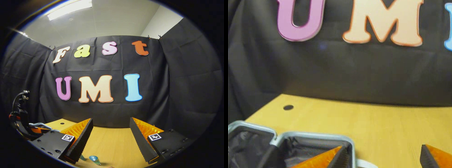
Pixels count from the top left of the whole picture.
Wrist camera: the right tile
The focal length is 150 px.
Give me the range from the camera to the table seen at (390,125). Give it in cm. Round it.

51 cm

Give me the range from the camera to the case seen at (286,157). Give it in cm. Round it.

35 cm

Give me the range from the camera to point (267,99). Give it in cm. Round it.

86 cm

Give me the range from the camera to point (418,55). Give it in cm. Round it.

56 cm

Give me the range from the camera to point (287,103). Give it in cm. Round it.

72 cm

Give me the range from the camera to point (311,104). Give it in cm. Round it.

71 cm

